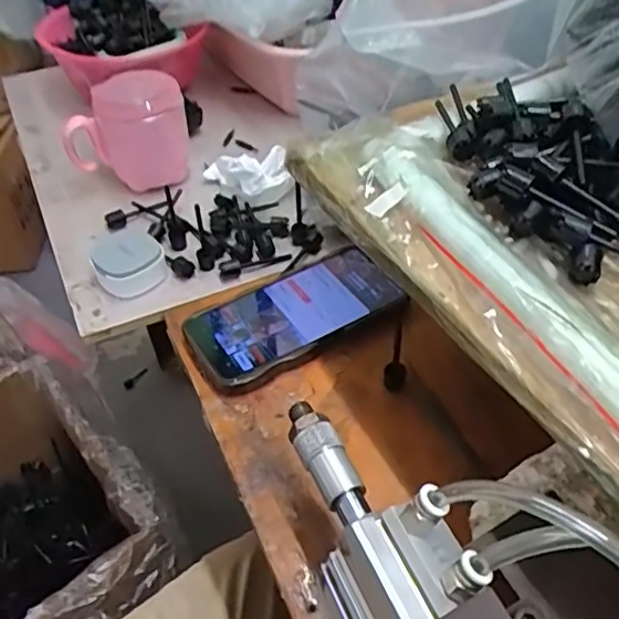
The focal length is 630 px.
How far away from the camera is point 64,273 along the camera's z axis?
0.534m

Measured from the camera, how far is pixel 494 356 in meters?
0.285

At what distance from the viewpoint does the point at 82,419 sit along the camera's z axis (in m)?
0.741

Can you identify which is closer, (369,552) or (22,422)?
(369,552)

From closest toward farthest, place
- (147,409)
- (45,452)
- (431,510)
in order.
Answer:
(431,510) < (45,452) < (147,409)

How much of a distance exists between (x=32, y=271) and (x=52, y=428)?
0.785 metres

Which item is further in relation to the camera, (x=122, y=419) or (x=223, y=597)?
(x=122, y=419)

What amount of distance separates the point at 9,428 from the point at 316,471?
0.651 metres

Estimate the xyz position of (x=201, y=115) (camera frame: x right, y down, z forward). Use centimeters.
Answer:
(-11.7, -21.0, 68.4)

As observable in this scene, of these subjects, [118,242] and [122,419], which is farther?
[122,419]

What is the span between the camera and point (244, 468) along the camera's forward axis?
1.326 feet

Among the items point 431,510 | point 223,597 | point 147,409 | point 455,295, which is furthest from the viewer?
point 147,409

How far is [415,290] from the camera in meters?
0.335

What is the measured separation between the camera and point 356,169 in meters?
0.380

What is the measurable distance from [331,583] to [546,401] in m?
0.126

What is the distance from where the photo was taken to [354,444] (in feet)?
1.326

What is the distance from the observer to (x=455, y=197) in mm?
348

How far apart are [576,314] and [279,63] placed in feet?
1.623

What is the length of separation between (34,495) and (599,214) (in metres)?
0.827

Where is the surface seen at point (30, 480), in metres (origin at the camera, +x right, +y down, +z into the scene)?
(-0.388, 0.238, 0.877)

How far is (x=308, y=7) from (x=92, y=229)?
0.972ft

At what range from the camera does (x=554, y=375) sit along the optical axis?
26.6 cm

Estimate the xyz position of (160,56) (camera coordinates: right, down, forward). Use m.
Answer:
(-0.151, -0.256, 0.638)
